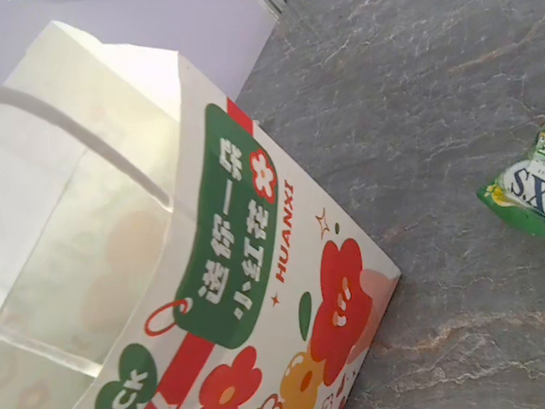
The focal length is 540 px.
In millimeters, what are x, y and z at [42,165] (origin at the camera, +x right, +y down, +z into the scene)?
(-125, -19, 325)

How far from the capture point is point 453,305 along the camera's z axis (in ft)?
1.239

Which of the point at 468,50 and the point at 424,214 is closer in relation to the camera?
the point at 424,214

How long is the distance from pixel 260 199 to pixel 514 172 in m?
0.188

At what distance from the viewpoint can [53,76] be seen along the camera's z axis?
1.046 ft

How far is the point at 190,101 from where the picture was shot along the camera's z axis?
0.259 meters

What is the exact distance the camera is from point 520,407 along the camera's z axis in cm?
30.5

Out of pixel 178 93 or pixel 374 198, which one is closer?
pixel 178 93

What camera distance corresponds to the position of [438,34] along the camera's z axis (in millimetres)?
565

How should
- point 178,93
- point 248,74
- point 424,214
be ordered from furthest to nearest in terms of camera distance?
point 248,74, point 424,214, point 178,93

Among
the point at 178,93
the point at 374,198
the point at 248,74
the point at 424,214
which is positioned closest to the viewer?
the point at 178,93

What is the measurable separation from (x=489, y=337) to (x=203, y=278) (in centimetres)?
20.6

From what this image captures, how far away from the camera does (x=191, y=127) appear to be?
25.5cm

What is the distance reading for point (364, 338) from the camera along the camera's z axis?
0.396 m

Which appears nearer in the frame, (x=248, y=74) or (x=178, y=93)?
(x=178, y=93)

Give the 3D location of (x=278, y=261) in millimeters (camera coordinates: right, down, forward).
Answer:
(5, 30, 296)

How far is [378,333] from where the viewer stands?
0.415 meters

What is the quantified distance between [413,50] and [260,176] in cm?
36.5

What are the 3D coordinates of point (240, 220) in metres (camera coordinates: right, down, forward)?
(-0.014, 0.008, 0.272)

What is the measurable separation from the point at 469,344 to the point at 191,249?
21.3 cm

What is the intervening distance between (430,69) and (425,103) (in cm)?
4.2

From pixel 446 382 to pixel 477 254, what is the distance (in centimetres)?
9.3

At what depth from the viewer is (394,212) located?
476mm
